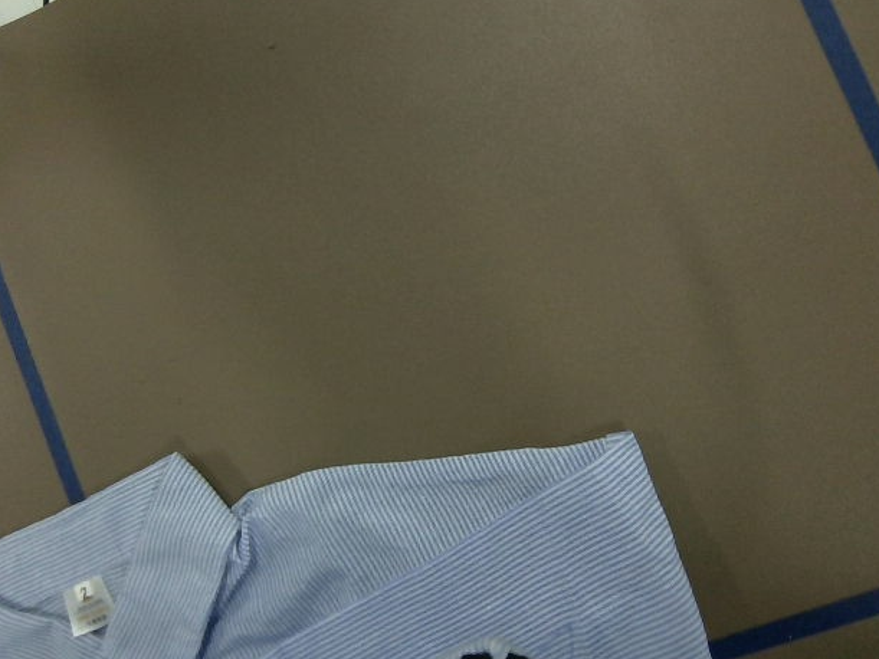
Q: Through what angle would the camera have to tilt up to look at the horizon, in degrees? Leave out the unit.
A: 78
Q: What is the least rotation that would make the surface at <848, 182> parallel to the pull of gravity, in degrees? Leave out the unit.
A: 90
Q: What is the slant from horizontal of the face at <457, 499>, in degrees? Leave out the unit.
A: 4
